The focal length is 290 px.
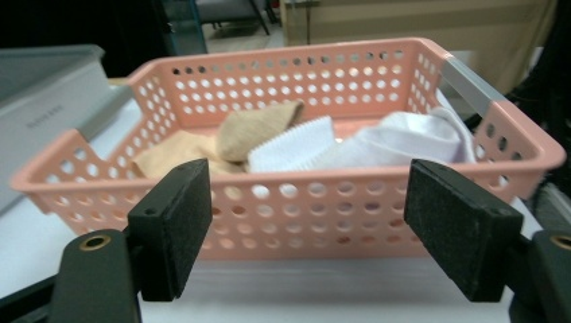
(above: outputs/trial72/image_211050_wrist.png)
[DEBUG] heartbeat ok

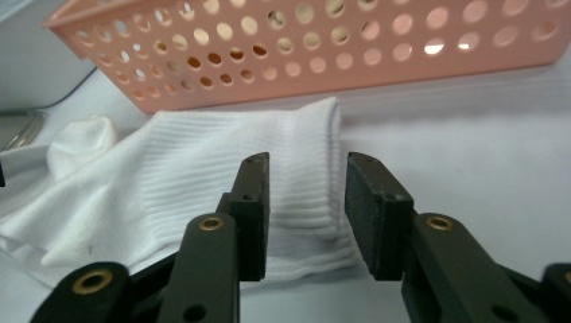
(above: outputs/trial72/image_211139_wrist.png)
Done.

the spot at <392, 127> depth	0.152 metres
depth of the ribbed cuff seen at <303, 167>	0.120 metres
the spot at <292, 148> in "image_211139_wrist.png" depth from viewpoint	0.133 metres
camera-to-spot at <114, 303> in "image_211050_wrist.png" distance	0.047 metres
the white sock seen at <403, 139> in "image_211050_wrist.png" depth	0.176 metres
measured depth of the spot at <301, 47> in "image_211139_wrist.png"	0.158 metres
